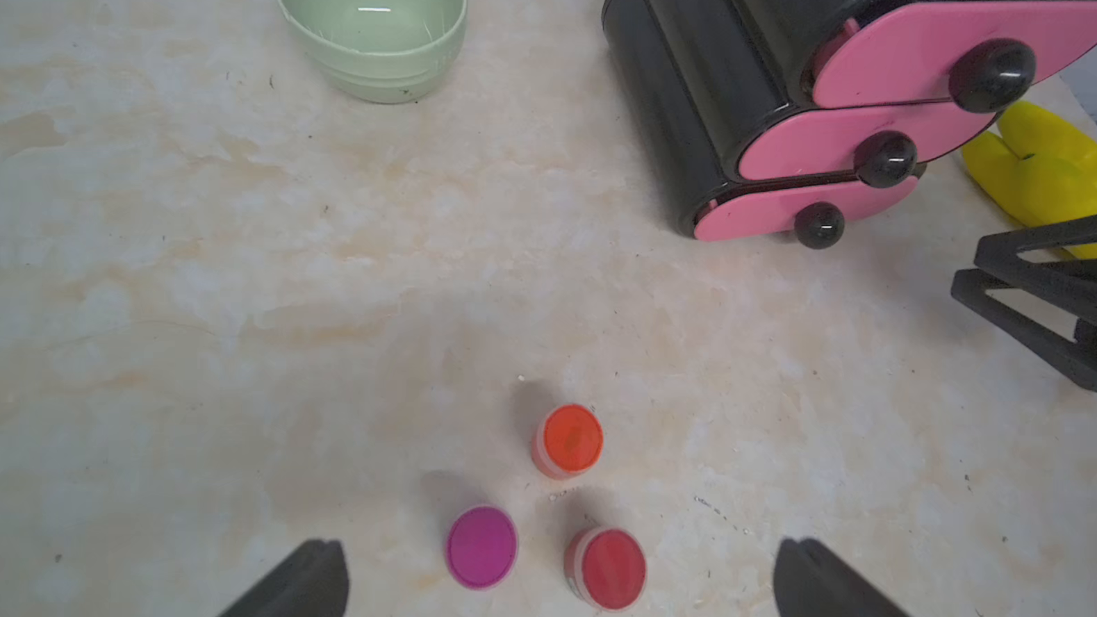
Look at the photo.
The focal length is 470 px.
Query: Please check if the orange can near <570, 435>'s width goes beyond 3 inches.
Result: nope
